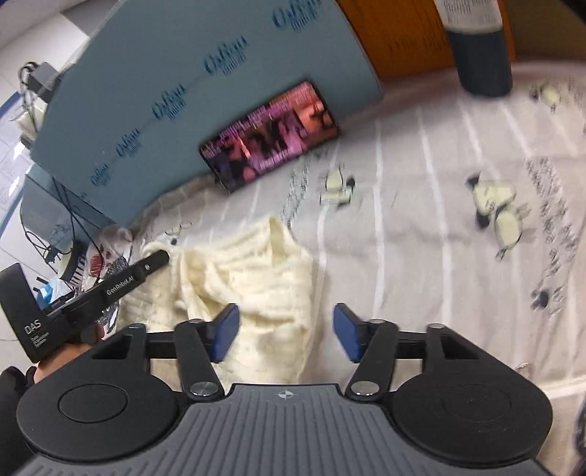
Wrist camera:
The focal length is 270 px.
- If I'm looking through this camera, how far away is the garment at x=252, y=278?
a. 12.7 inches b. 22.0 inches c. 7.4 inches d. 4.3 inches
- c
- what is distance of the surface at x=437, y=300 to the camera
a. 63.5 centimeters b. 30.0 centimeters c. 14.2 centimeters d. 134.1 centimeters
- c
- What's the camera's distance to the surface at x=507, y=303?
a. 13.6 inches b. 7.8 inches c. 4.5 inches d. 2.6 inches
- c
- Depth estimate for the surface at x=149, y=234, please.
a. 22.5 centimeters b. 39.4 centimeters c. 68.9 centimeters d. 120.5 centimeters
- b
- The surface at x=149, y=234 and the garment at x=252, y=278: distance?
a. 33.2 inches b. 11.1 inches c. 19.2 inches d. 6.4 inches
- b
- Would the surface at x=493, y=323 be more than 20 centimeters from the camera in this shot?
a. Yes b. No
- b
